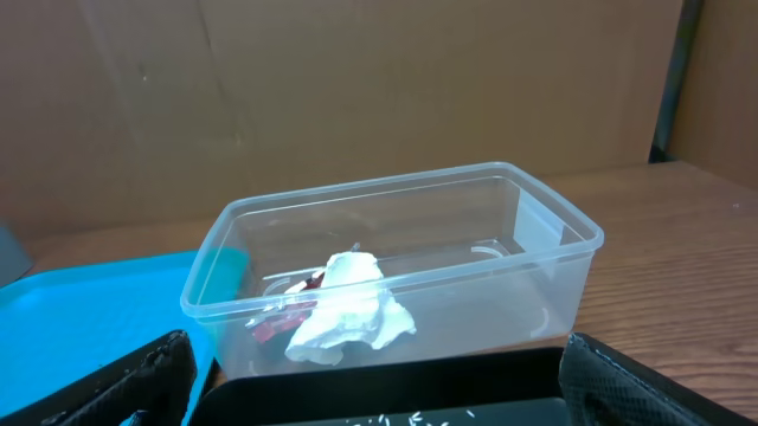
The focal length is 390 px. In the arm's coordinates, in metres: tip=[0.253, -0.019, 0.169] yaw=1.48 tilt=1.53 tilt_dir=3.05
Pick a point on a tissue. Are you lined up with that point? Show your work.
Tissue: pixel (349, 309)
Where the gripper would land if lowered vertically: below the picture
Error right in the picture ≈ -0.031 m
Error up in the picture ≈ 0.149 m
Picture right, in the arm's axes = (cos(yaw), sin(yaw)) = (cos(1.48), sin(1.48)) = (0.091, 0.996)
Picture up, in the arm's axes = (-sin(yaw), cos(yaw)) = (-0.996, 0.091)
Move = error right * picture right + error up * picture up = -0.031 * (0.091, 0.996) + 0.149 * (-0.996, 0.091) = (-0.151, -0.017) m
Target = tip + move = (0.253, -0.019) + (-0.151, -0.017) = (0.102, -0.036) m
Distance to move = sqrt((-0.151)^2 + (-0.017)^2) = 0.152 m
Lined up (within 0.02 m)? 0.152 >= 0.02, so no
